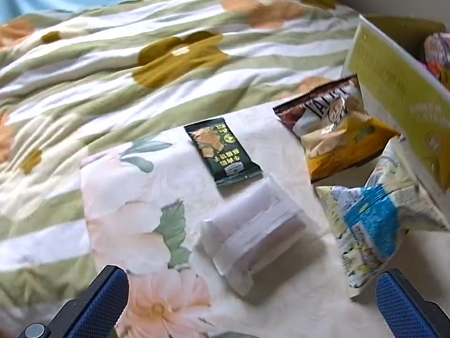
Pick the yellow-green cardboard box at [435, 132] as your reference: is the dark green sachet to the left or to the right in the frame? Format: JSON Answer: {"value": "left"}
Is the dark green sachet narrow enough for the robot's fingers, which open to 1 inch? Format: JSON Answer: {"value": false}
Would moving the yellow chip bag at [342, 132] left or right bring it to the horizontal centre of the image? Format: JSON Answer: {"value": "left"}
